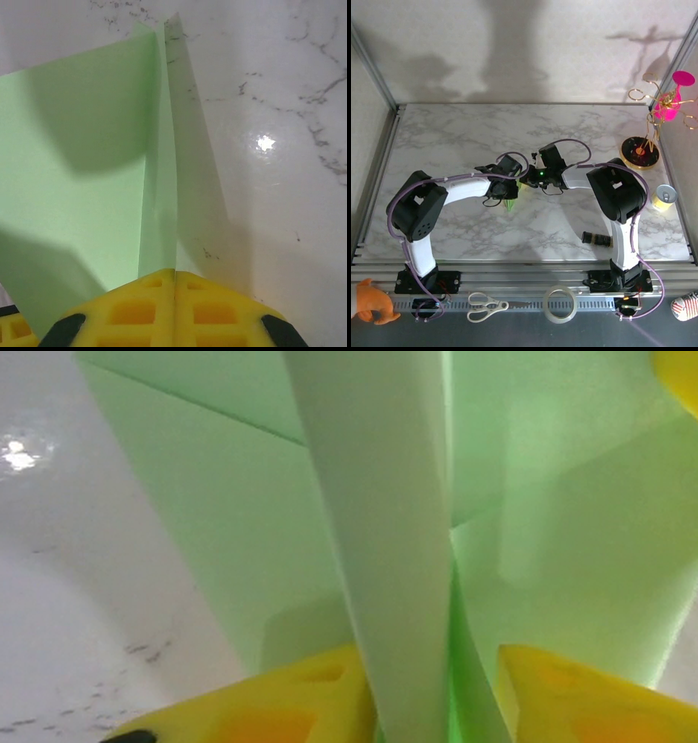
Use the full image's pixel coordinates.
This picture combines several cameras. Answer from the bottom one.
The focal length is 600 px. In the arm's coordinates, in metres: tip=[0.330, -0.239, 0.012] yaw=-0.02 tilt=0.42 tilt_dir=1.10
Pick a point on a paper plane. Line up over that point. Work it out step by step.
Paper plane: pixel (386, 418)
Going straight down, the gripper lands at: (442, 674)
Error right in the image ≈ -0.009 m
Error up in the image ≈ 0.041 m
Image right, in the arm's axes = (cos(yaw), sin(yaw)) = (cos(-0.02), sin(-0.02)) = (1.000, -0.020)
Image up, in the arm's axes = (-sin(yaw), cos(yaw)) = (0.020, 1.000)
Move = error right · image right + error up · image up = -0.009 · (1.000, -0.020) + 0.041 · (0.020, 1.000) = (-0.008, 0.041) m
Goal = tip + move = (0.330, -0.239) + (-0.008, 0.041) = (0.322, -0.198) m
Distance to move = √((-0.008)² + 0.041²) = 0.042 m
Lined up before moving (within 0.02 m)? 0.042 ≥ 0.02, so no
